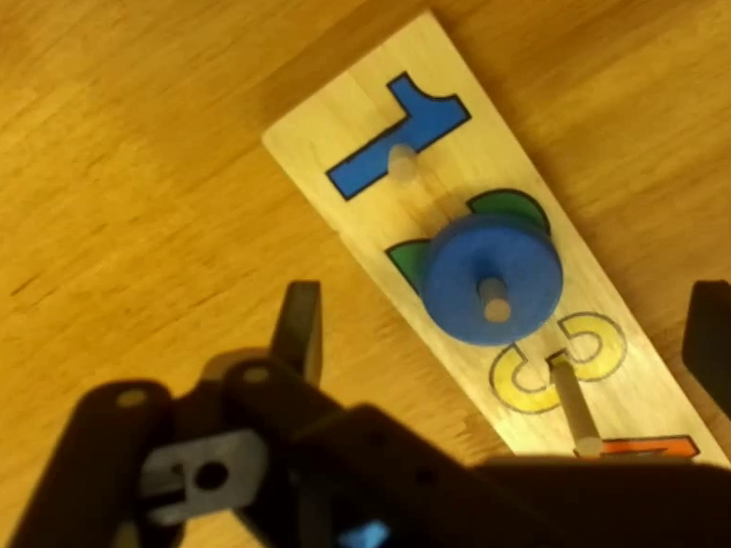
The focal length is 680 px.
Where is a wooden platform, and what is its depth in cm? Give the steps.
Location: (477, 157)
Edges: (422, 341), (580, 236)
Apparent span = √((580 - 422)² + (341 - 236)²) = 190 px
Real span ≈ 5.4 cm
Distance = focal length · real span / apparent span = 680 · 5.4 / 190 = 19.3 cm
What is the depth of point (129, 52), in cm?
17.7
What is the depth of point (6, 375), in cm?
21.7
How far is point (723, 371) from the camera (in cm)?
14.5
